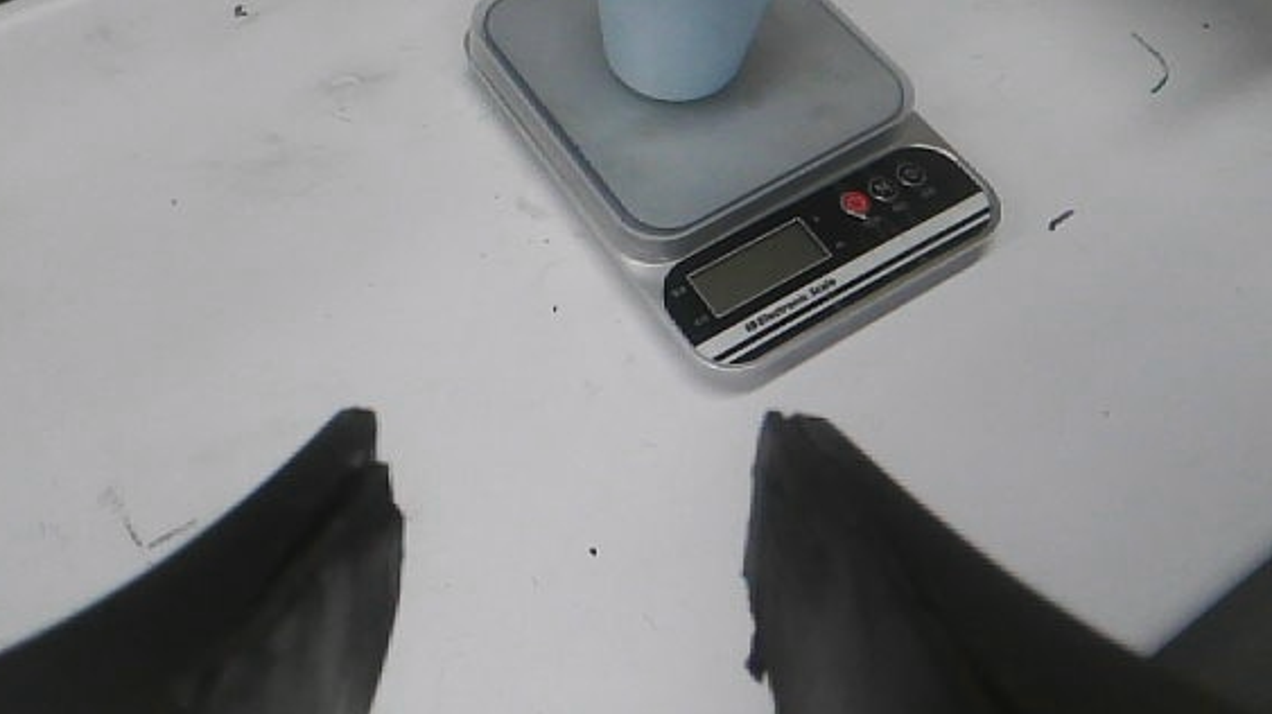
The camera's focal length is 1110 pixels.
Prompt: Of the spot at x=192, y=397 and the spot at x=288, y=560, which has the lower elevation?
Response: The spot at x=192, y=397.

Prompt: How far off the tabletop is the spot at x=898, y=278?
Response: Approximately 1.7 centimetres.

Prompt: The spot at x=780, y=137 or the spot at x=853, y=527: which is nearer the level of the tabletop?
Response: The spot at x=780, y=137.

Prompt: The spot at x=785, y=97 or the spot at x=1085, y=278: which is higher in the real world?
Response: The spot at x=785, y=97.

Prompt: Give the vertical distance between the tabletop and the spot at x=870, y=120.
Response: Approximately 3.4 centimetres.

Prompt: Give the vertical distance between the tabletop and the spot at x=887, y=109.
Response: Approximately 3.5 centimetres.

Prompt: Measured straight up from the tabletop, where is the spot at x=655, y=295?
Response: Approximately 1.8 centimetres.

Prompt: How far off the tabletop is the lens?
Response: Approximately 37.2 centimetres.

